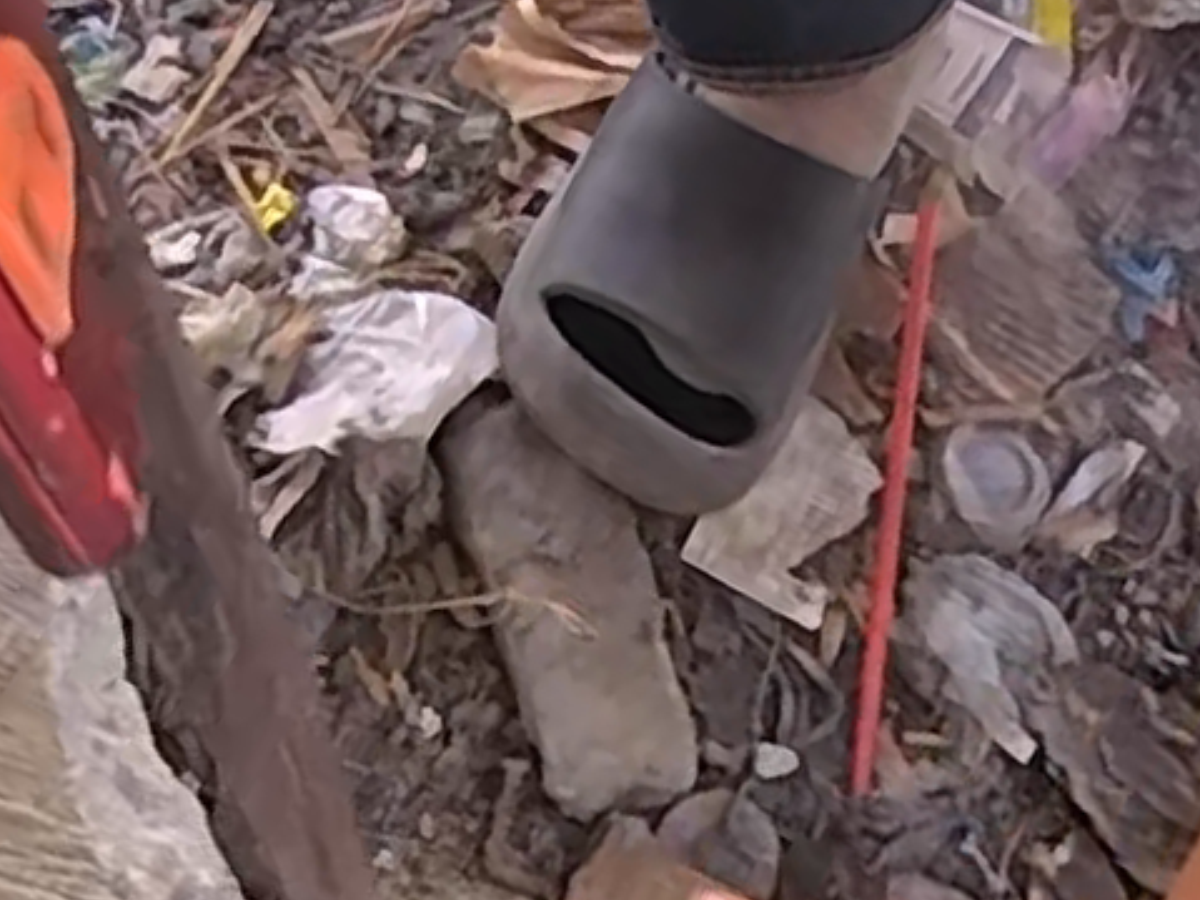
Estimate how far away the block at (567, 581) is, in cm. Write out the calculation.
Edge pixels: (495, 396), (645, 811)
Physical span: about 16.1 cm
Span in the image = sqrt((645 - 495)^2 + (811 - 396)^2) = 441 px
Focal length: about 1560 px
Depth = focal length * physical span / span in the image = 1560 * 16.1 / 441 = 57.0 cm
